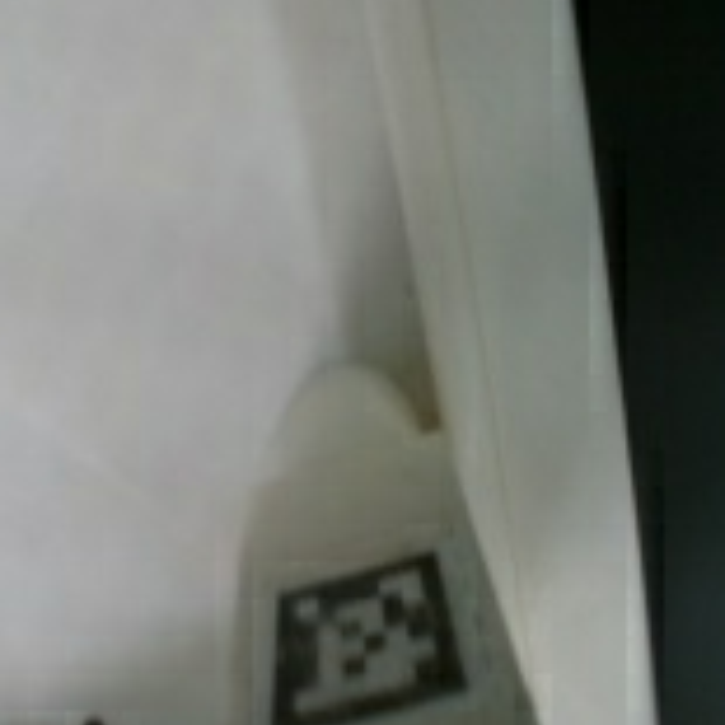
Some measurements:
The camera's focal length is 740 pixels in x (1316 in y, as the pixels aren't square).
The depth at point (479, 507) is 0.118 metres.
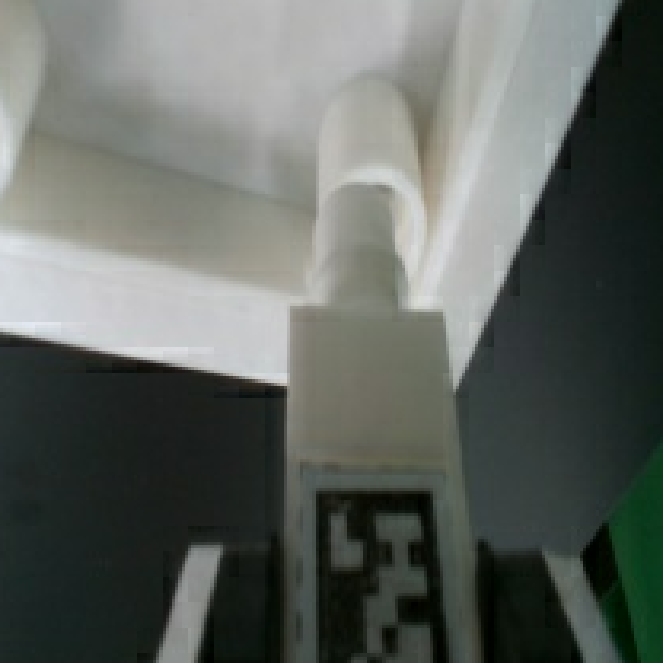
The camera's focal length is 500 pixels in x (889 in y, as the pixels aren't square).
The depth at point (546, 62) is 0.129 metres.
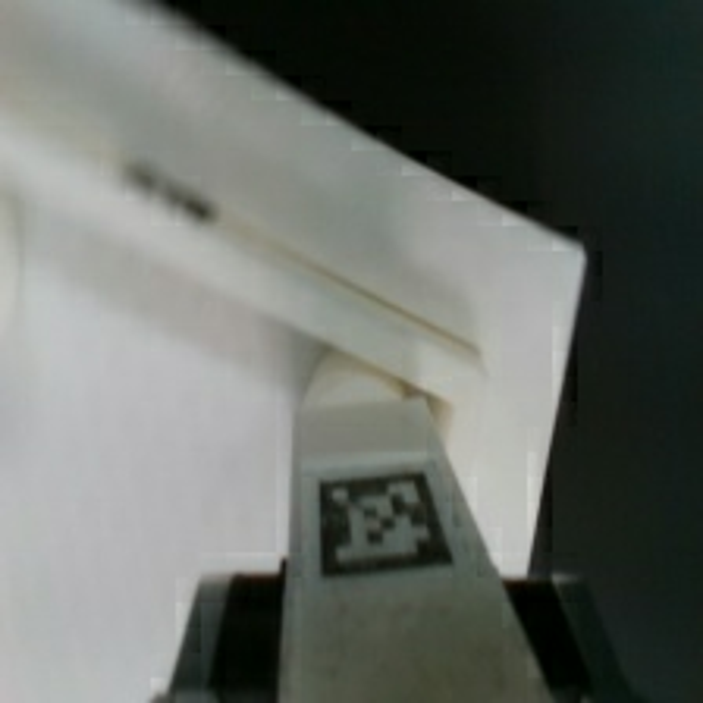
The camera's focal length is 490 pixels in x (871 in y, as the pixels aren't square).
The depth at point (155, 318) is 0.146 metres.
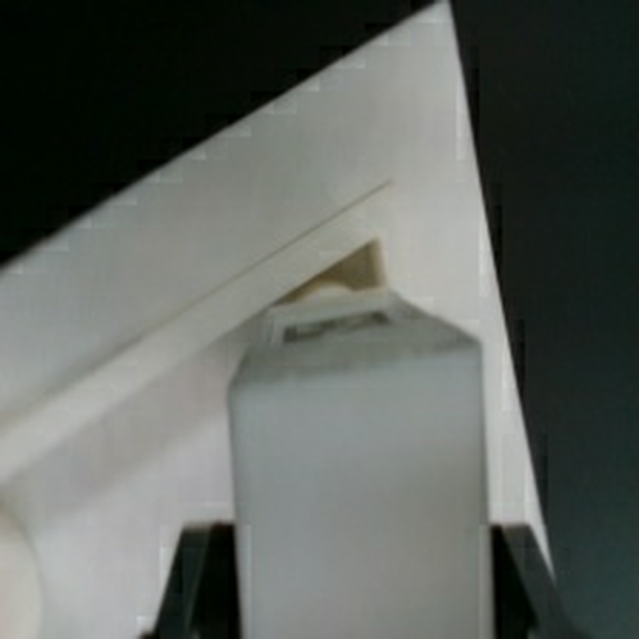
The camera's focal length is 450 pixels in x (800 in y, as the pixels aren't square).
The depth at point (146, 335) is 0.115 metres.
